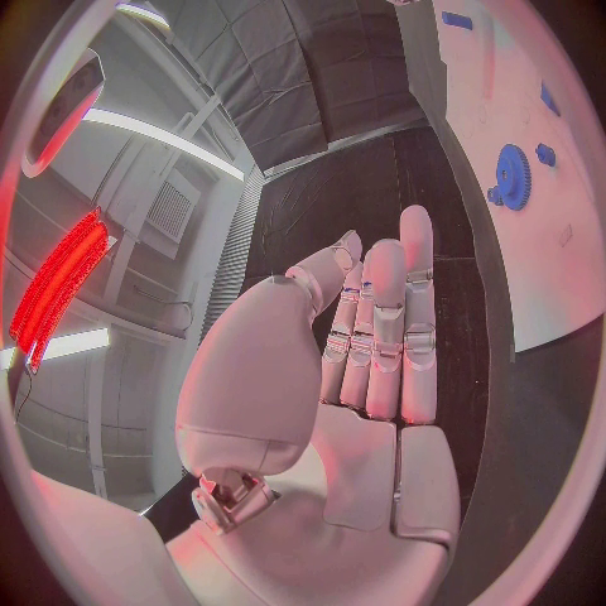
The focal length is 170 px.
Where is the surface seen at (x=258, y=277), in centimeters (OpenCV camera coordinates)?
(-30.7, -13.8, 108.4)

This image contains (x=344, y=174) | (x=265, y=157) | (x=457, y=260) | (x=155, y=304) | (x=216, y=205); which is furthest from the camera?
(x=216, y=205)

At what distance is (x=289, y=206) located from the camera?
3.651 feet

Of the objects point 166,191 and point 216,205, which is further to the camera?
point 216,205

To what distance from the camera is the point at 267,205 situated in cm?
124.9

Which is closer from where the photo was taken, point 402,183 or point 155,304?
point 402,183

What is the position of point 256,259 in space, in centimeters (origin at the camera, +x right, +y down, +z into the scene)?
(-33.5, -24.3, 114.4)

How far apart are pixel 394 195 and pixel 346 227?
0.298 metres

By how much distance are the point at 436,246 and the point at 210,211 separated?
222.6 cm

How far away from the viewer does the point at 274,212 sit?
117.9cm

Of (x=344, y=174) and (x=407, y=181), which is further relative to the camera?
(x=344, y=174)

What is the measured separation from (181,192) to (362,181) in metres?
1.941

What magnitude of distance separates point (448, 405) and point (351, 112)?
1350mm

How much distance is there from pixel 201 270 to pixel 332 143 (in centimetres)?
163.5

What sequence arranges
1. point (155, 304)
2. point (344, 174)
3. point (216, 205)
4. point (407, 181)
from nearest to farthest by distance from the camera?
point (407, 181)
point (344, 174)
point (155, 304)
point (216, 205)

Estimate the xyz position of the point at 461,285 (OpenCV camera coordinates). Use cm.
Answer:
(66.3, -6.1, 56.3)

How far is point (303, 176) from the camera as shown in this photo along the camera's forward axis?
3.716 feet

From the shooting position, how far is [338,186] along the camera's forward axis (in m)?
0.950

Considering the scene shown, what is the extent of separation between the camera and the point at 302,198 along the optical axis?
3.520 ft

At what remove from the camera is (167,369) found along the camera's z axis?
54.30 inches

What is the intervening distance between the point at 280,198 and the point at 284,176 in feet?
0.696

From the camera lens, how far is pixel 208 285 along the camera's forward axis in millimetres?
1675

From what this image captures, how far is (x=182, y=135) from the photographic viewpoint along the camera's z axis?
108.4cm
